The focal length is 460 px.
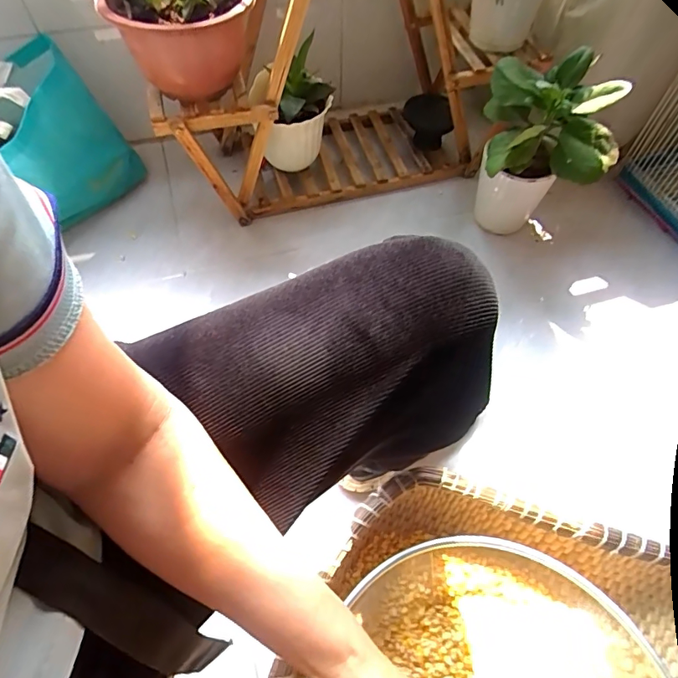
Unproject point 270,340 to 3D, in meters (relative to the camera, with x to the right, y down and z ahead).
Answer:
(-0.044, 0.001, 0.296)

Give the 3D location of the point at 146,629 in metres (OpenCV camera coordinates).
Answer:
(-0.119, 0.180, 0.287)

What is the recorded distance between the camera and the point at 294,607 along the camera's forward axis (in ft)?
0.922

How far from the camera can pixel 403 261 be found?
11.75 inches

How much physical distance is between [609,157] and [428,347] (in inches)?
25.59

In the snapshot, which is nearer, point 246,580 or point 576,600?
point 246,580

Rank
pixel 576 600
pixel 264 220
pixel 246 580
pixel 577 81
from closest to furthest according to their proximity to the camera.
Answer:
pixel 246 580, pixel 576 600, pixel 577 81, pixel 264 220

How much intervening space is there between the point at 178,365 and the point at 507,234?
83.0cm

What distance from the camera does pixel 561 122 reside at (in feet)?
2.602

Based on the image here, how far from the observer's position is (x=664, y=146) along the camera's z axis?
3.071 ft

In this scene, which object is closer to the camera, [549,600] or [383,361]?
[383,361]

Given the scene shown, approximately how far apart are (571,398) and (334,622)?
2.288 feet

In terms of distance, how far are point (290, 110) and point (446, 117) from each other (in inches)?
13.24

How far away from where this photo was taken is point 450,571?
2.017 ft

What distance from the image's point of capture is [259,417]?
0.299 meters

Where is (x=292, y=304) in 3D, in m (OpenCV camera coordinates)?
(-0.030, -0.023, 0.303)

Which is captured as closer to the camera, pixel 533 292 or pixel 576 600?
pixel 576 600

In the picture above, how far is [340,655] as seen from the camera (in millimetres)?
280

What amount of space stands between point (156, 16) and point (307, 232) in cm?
43.6

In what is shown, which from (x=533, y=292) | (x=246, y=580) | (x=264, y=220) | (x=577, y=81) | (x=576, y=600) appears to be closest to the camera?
(x=246, y=580)

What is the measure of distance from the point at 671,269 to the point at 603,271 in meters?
0.119

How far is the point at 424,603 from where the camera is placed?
1.916 feet

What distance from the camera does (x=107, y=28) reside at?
1055 millimetres
